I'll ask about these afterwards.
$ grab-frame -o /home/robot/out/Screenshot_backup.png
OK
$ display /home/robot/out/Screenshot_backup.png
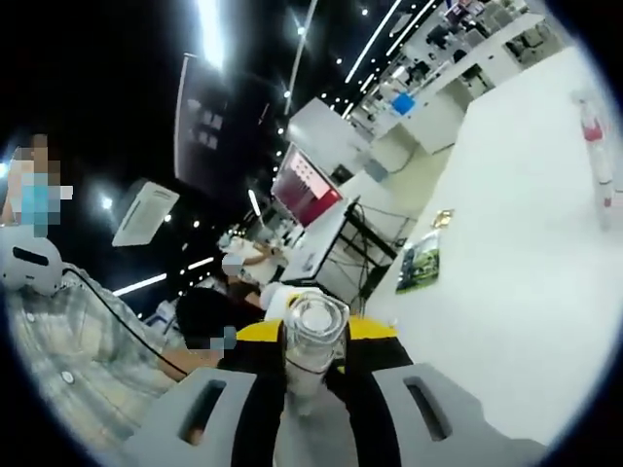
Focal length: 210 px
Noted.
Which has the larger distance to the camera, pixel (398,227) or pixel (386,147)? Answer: pixel (386,147)
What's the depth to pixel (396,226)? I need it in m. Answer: 2.14 metres
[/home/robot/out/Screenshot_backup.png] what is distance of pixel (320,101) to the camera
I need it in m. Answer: 4.45 metres
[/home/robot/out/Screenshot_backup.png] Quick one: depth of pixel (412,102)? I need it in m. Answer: 2.34 metres
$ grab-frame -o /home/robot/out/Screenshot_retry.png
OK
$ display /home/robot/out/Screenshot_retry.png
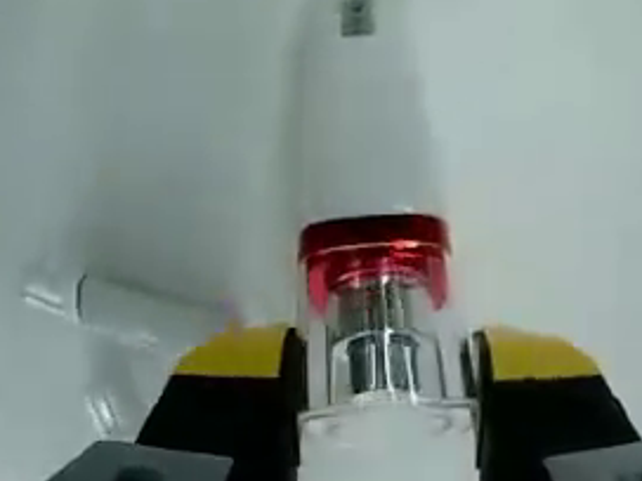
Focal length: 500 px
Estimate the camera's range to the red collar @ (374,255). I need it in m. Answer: 0.12 metres
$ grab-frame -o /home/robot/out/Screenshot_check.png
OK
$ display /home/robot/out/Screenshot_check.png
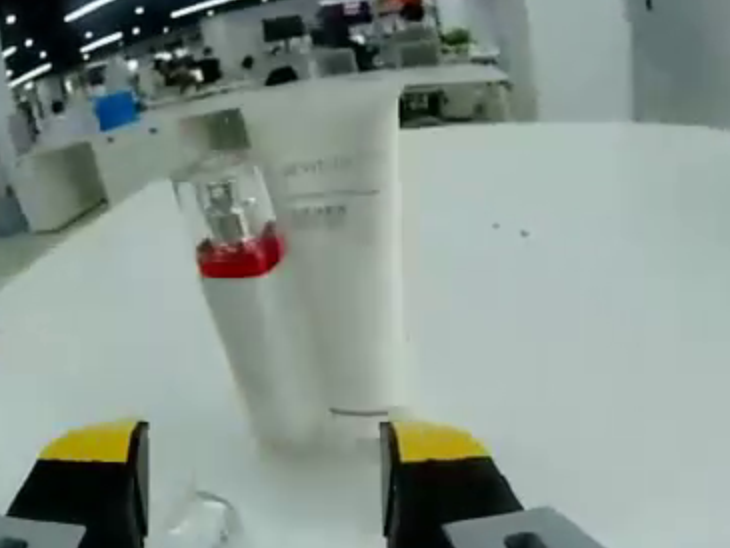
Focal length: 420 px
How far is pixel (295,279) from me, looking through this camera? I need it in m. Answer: 0.18 metres
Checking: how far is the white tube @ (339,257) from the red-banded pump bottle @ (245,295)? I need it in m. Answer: 0.04 metres
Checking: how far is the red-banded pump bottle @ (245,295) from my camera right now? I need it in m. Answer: 0.18 metres
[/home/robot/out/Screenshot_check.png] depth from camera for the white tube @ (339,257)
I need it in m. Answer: 0.17 metres
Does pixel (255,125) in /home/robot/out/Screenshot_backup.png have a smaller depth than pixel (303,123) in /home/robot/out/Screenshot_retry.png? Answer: no
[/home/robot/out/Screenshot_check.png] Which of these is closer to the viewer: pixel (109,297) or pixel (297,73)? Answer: pixel (109,297)
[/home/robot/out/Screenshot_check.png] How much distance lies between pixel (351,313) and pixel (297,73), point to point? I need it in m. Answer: 3.71 metres
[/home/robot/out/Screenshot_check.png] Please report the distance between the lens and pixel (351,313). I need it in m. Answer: 0.18 metres
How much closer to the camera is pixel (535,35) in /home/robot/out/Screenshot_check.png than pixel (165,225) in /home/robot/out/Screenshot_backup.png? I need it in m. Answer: 1.01 metres
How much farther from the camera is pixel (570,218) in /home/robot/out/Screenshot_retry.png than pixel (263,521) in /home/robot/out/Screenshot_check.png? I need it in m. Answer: 0.04 metres
